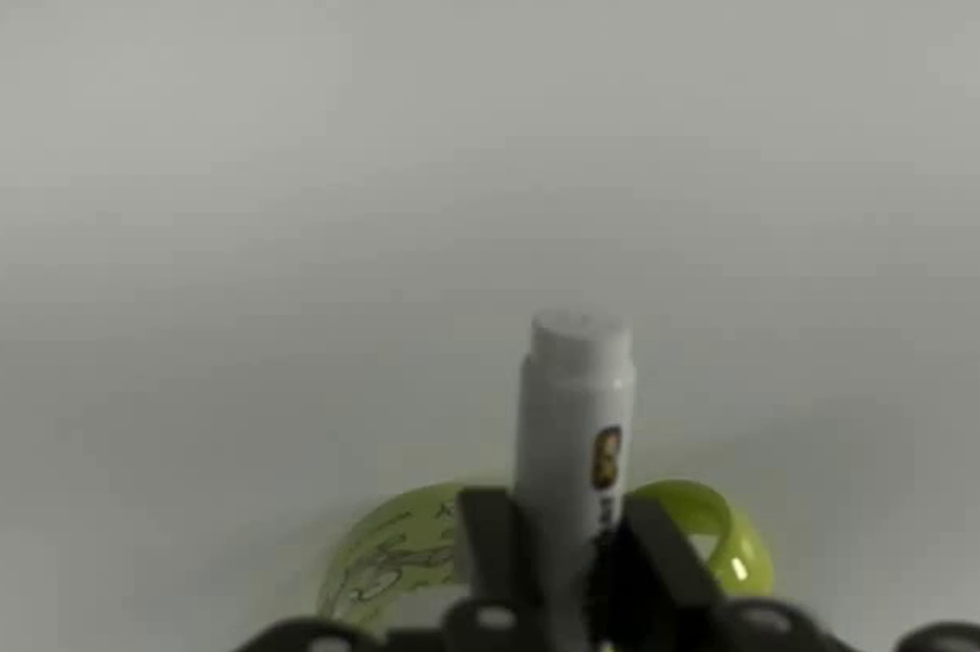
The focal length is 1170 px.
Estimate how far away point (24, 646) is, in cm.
34.0
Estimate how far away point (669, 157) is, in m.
0.30
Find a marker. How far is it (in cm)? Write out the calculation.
Location: (576, 408)
Opposite edges: (513, 499), (621, 509)
Size in the image = sqrt((621 - 513)^2 + (509 - 499)^2) = 108 px
Real size: about 1.5 cm
Depth = focal length * real size / size in the image = 1170 * 1.5 / 108 = 16.2 cm
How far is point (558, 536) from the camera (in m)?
0.16
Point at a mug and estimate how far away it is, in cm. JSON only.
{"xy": [397, 552], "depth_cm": 28.8}
